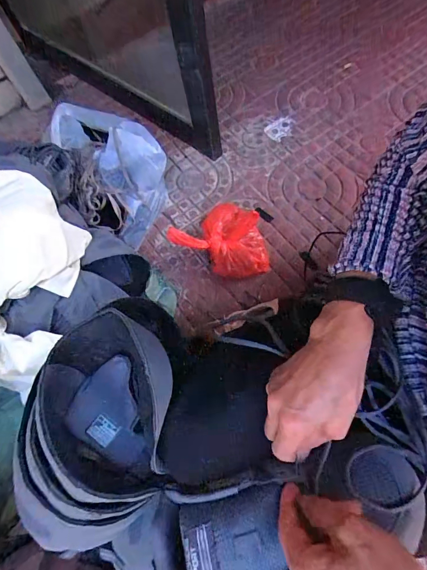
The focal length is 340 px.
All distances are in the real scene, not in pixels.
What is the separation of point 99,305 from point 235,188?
50.8cm

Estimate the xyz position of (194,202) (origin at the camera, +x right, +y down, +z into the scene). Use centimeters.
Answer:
(-5.5, -24.4, 98.4)

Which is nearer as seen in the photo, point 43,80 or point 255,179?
point 255,179

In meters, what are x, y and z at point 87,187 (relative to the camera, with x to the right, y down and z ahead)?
(-0.321, -0.252, 0.870)

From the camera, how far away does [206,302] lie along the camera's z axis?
0.851 meters

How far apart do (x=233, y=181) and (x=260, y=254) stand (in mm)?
306

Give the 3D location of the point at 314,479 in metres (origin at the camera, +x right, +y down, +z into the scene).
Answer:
(0.087, 0.164, 0.293)

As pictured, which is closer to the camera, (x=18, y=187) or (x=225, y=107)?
(x=18, y=187)

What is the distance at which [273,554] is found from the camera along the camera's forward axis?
269 mm

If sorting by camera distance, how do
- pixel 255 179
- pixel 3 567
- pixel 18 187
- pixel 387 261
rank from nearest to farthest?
1. pixel 387 261
2. pixel 3 567
3. pixel 18 187
4. pixel 255 179

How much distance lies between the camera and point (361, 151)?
0.972 m

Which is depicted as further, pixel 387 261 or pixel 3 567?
pixel 3 567

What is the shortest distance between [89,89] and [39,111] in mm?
192

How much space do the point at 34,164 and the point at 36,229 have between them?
6.33 inches

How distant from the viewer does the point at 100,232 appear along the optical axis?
84.7 cm

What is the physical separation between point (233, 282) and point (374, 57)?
1006 mm

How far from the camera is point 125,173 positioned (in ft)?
2.869

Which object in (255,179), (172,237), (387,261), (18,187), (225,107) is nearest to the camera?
(387,261)

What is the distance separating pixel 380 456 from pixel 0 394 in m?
0.840

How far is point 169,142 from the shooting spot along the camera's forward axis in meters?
1.050

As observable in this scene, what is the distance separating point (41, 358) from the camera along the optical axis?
2.396 feet

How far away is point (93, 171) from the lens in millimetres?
884

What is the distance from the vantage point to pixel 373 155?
95.4cm
